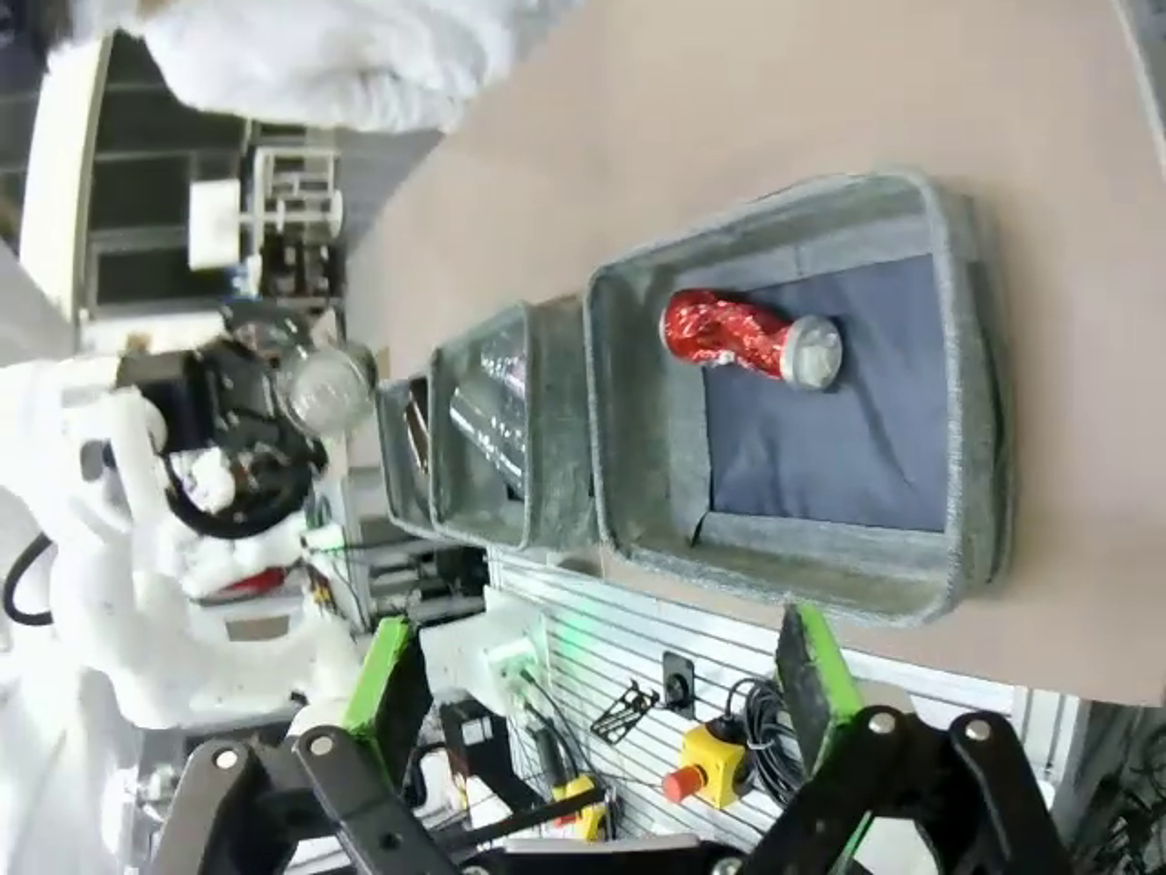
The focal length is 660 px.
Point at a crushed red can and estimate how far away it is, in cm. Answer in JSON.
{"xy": [715, 329], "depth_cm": 43.3}
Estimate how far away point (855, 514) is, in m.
0.40
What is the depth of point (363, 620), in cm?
233.3
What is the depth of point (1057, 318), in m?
0.28
